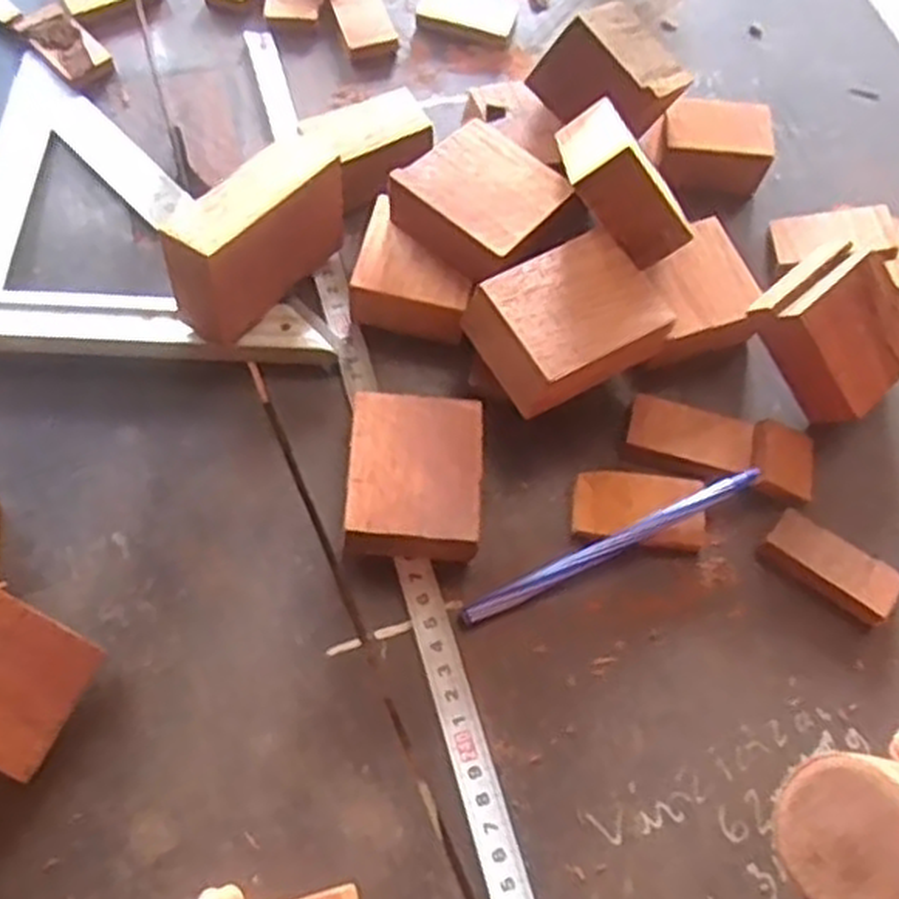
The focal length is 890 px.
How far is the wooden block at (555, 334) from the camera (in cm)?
37.9
